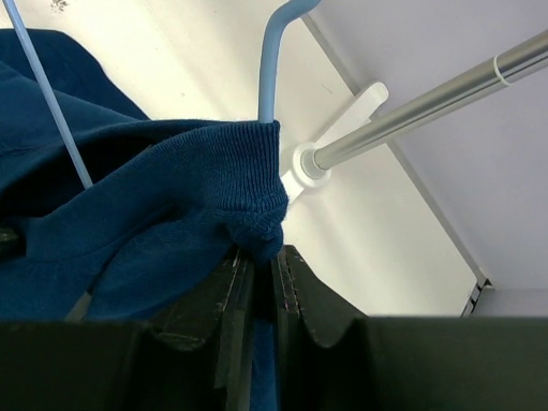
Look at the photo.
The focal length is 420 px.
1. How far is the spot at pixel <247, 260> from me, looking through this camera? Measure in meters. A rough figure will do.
0.12 meters.
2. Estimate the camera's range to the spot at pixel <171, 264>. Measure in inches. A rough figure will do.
6 inches.
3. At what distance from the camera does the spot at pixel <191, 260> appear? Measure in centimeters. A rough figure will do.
14 centimeters.
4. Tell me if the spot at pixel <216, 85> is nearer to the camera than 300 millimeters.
No.
